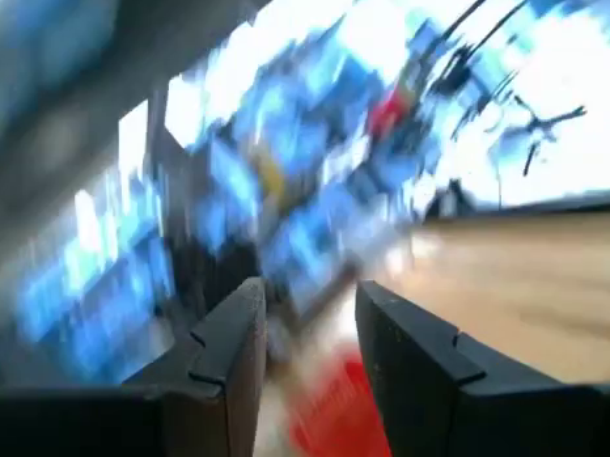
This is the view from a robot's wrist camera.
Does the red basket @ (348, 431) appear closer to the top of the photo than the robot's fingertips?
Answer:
no
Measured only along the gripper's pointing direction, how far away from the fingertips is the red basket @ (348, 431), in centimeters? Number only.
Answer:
25.0
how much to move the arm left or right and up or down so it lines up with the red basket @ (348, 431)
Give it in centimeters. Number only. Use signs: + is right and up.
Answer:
+6.8, -31.2
